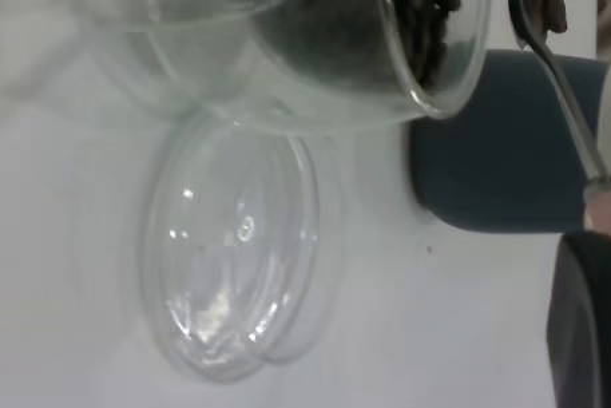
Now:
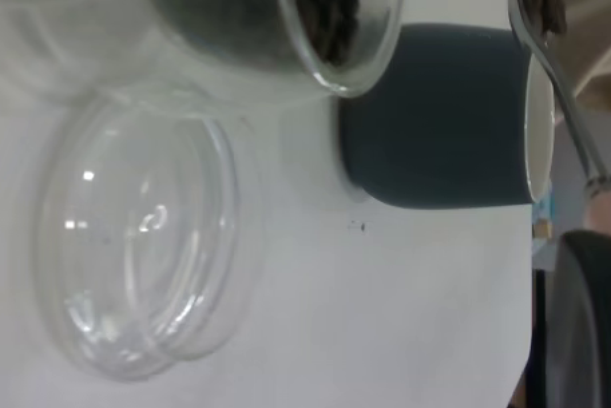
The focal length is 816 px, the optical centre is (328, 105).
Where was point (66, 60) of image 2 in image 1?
[172, 79]
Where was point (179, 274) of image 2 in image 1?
[264, 285]
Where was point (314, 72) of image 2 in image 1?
[412, 93]
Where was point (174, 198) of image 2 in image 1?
[261, 212]
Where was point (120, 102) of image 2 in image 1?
[217, 118]
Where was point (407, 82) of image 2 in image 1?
[479, 106]
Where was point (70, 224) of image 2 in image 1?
[173, 232]
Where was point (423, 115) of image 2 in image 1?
[495, 139]
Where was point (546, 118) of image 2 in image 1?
out of view
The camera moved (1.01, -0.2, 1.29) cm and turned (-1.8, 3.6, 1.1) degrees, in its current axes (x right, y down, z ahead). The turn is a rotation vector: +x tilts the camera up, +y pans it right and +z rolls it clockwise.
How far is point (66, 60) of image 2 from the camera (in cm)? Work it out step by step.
Same point in image 1: (172, 79)
Lens distortion: small
Without the rotation = (172, 79) rotated by (1.8, -3.6, -1.1) degrees = (117, 56)
Parallax in x = 117 - 66 = 51 px
Pixels from centre = 117 - 328 = -211 px
Depth = (focal length * move right - pixels from centre * move ahead) / parallax = (816 * 1.01 - (-211) * 1.29) / 51 = (824.16 - (-272.19)) / 51 = 1096.35 / 51 = 21.5 cm
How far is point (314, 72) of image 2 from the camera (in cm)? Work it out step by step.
Same point in image 1: (412, 93)
Lens distortion: small
Without the rotation = (412, 93) rotated by (1.8, -3.6, -1.1) degrees = (360, 66)
Parallax in x = 360 - 314 = 46 px
Pixels from centre = 360 - 328 = 32 px
Depth = (focal length * move right - pixels from centre * move ahead) / parallax = (816 * 1.01 - 32 * 1.29) / 46 = (824.16 - 41.28) / 46 = 782.88 / 46 = 17.0 cm
